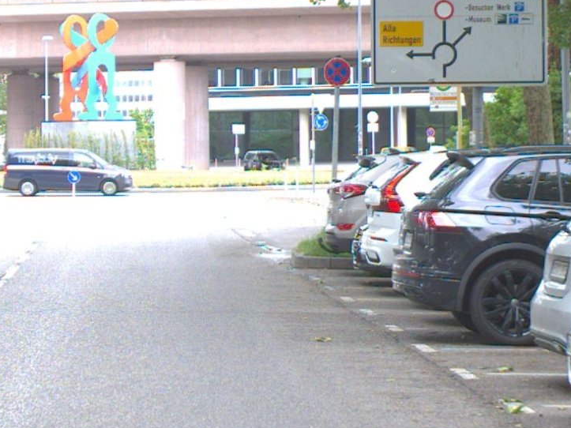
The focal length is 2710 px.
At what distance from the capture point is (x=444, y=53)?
38869mm

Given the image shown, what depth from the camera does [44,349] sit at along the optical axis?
70.1 feet

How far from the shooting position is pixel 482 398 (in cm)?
1743

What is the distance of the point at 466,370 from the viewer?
1952 centimetres

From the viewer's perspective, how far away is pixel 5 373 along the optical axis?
19065 mm

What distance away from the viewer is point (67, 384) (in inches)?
719

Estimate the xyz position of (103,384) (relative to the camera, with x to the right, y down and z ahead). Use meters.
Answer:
(-1.22, 1.14, 18.09)

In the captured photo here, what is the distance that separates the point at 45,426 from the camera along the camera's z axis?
15360 mm

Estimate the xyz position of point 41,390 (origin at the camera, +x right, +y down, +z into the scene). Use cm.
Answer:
(-159, 114, 1763)

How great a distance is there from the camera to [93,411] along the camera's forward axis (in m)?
16.3

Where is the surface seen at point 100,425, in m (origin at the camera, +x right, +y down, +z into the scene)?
(-1.05, 1.20, 15.39)

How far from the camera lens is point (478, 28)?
38.8m
